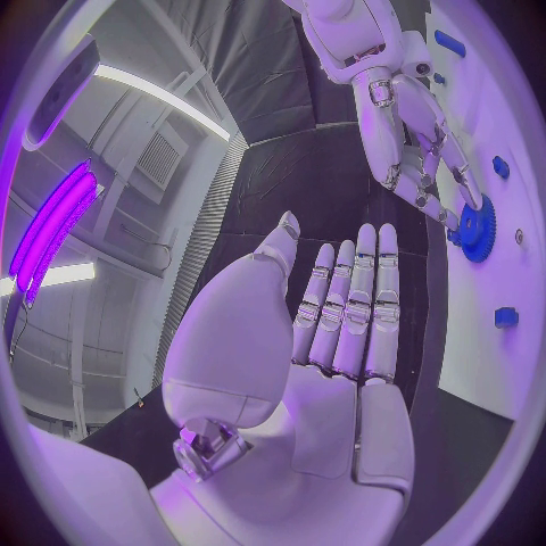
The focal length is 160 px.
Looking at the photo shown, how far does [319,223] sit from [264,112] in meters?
0.917

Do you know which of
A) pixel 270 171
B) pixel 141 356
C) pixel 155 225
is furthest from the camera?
pixel 155 225

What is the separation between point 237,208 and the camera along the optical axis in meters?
1.157

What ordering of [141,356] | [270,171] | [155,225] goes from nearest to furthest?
[270,171]
[141,356]
[155,225]

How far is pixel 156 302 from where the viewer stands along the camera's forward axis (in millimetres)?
1585

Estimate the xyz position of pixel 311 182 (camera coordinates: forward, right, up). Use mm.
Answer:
(867, 218, 448)

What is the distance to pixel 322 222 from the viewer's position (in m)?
0.775

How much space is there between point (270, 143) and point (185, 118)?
164.2cm

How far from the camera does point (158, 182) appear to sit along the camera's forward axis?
1.621m

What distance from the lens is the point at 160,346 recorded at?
138.3cm

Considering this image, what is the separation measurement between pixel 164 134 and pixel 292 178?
1971mm

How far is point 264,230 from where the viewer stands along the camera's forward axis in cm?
96.1

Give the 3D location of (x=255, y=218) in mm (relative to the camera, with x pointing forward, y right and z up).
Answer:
(1028, -137, 304)

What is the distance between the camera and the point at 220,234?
3.964 ft

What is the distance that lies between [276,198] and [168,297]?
1.454 m

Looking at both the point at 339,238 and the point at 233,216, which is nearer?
the point at 339,238

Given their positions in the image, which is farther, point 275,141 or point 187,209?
point 187,209

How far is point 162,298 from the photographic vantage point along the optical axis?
1.545 metres

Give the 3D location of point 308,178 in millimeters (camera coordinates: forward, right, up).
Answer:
(885, 209, 483)

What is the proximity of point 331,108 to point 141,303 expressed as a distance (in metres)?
2.576

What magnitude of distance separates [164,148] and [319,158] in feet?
6.755

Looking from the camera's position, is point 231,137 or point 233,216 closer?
point 233,216

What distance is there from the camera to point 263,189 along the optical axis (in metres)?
1.053
